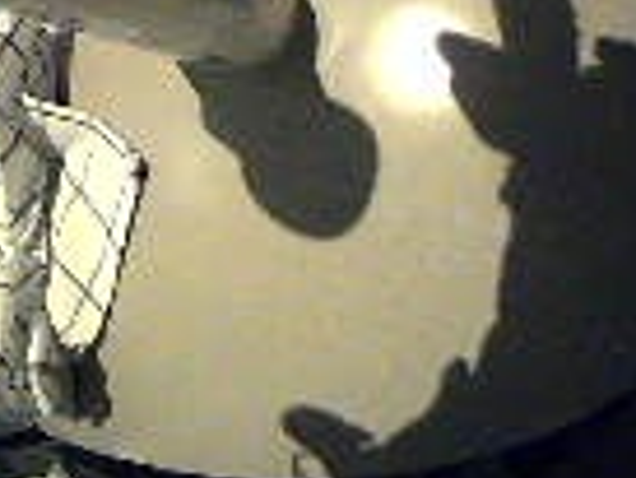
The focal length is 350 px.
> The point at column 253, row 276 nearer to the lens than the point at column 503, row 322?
No
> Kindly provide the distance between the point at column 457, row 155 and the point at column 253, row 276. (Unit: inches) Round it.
4in
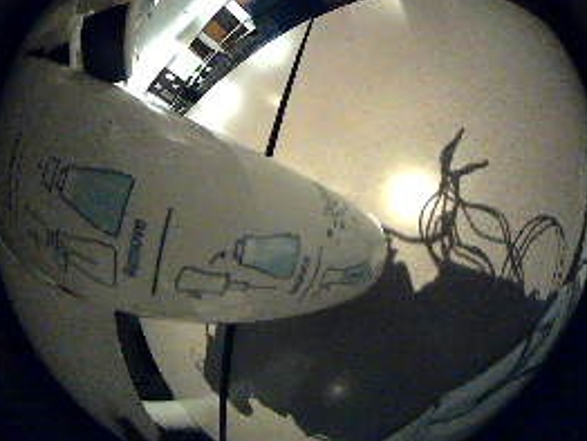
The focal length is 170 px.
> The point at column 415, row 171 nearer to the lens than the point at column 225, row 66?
Yes
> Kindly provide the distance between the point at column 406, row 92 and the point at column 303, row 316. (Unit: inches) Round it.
7in
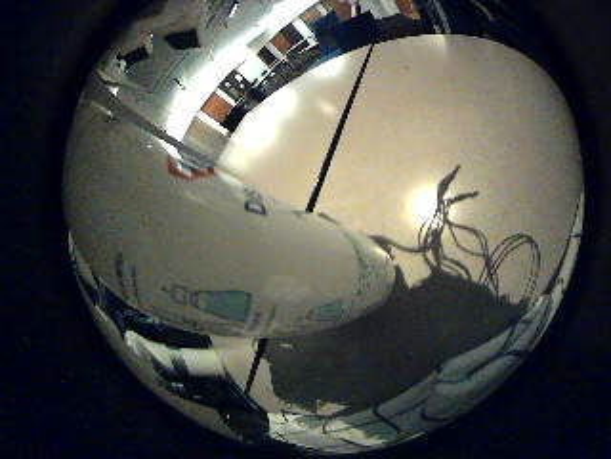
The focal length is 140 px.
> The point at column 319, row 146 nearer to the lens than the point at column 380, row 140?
No
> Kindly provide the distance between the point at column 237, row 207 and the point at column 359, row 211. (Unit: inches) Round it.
4in
